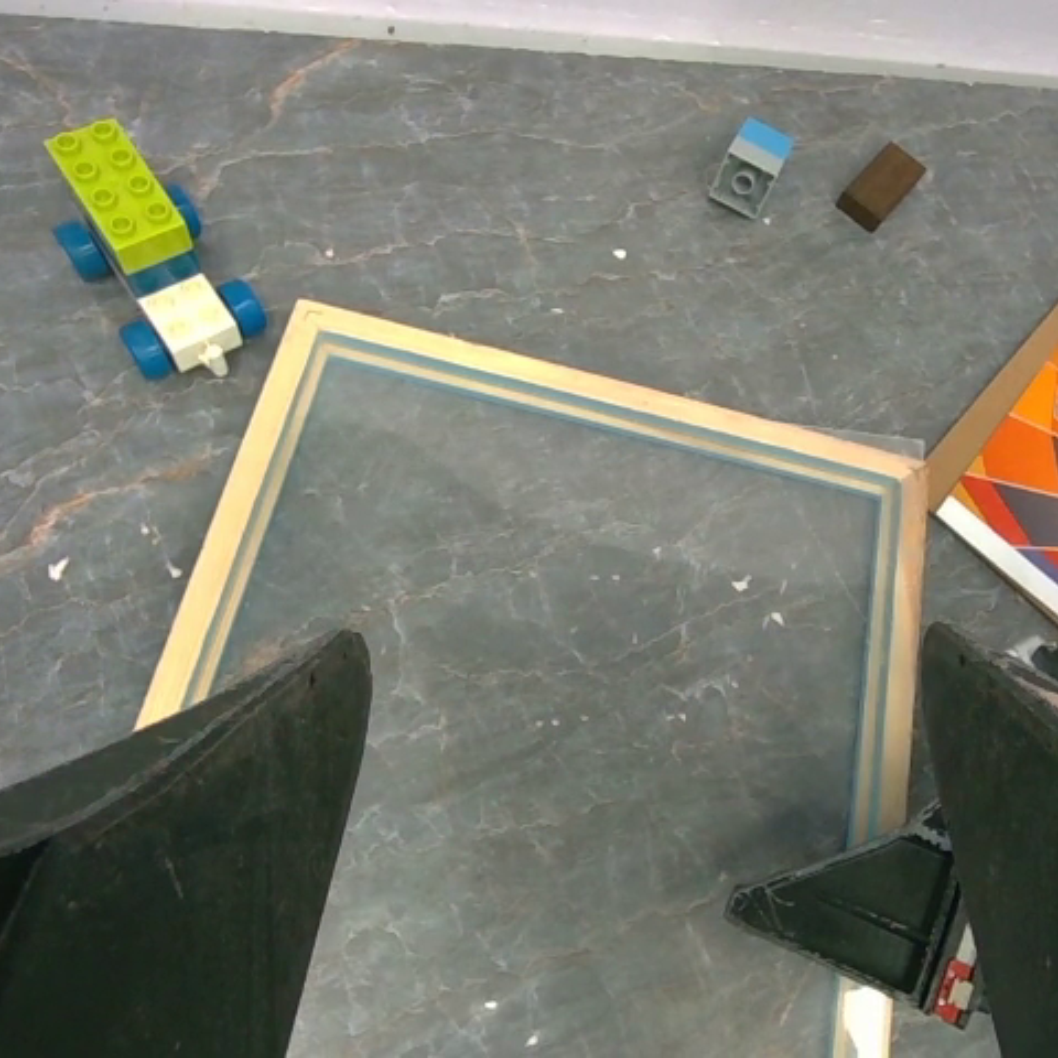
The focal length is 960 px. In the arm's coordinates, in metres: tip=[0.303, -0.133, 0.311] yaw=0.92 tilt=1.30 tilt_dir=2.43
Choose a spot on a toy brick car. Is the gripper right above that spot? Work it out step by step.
Toy brick car: at (128, 241)
Spot straight below the gripper: (502, 841)
Gap right in the picture ≈ -0.178 m
Gap up in the picture ≈ 0.237 m
Picture right, in the arm's axes = (cos(yaw), sin(yaw)) = (cos(0.92), sin(0.92)) = (0.606, 0.796)
Picture up, in the arm's axes = (-sin(yaw), cos(yaw)) = (-0.796, 0.606)
Move = gap right × picture right + gap up × picture up = -0.178 × (0.606, 0.796) + 0.237 × (-0.796, 0.606) = (-0.297, 0.002) m
New position = tip + move = (0.303, -0.133) + (-0.297, 0.002) = (0.006, -0.131) m
Distance to move = √((-0.297)² + 0.002²) = 0.297 m
Lined up (within 0.02 m)? 0.297 ≥ 0.02, so no
